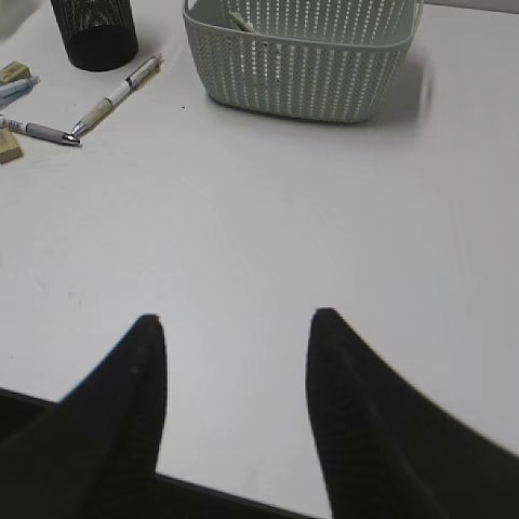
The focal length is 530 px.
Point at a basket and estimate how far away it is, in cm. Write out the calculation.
Pixel: (301, 65)
Endpoints: (195, 62), (401, 62)
Span in the image = 401 - 195 = 206 px
Real span ~ 18.4 cm
Depth = focal length * real span / span in the image = 530 * 18.4 / 206 = 47.3 cm
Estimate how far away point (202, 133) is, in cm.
50.5
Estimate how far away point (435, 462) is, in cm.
6.5
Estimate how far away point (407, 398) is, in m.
0.082
